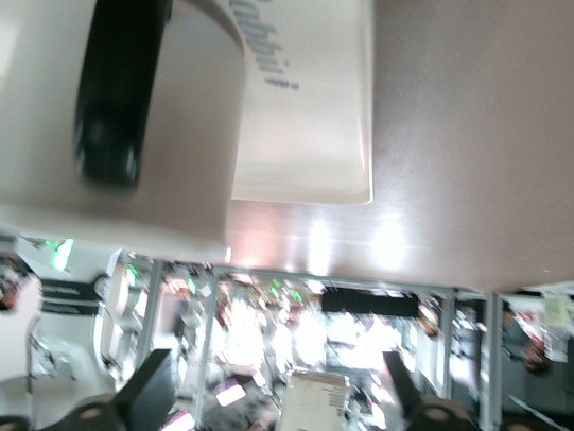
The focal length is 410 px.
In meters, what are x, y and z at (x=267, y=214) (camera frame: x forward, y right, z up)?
(0.523, -0.024, 0.001)

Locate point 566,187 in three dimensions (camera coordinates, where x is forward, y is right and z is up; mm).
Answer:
(304, 213, 21)

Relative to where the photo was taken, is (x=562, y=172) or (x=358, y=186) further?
(x=358, y=186)

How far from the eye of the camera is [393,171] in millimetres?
312

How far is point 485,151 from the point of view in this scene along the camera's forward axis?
10.11 inches

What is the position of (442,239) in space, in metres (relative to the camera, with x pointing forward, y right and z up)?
(0.563, 0.217, -0.033)

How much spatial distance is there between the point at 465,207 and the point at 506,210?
3.8 centimetres

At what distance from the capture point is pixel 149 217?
0.133 m

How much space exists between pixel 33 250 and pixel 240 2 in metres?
0.828

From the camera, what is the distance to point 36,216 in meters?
0.124

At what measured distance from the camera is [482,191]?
0.338m

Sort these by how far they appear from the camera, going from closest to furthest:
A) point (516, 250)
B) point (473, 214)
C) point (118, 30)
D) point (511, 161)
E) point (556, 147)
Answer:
point (118, 30), point (556, 147), point (511, 161), point (473, 214), point (516, 250)

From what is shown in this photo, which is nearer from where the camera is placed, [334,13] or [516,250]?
[334,13]

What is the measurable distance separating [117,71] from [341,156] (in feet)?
0.657

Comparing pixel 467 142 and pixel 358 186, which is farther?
pixel 358 186

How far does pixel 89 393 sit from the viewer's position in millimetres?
808

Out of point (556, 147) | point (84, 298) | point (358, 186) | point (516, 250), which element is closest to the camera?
point (556, 147)

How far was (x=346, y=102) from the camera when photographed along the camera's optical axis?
211 mm

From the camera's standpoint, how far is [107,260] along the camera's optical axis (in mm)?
819

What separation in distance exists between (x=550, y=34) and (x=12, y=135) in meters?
0.192

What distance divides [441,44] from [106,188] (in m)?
0.134

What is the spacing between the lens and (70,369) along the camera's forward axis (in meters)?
0.814
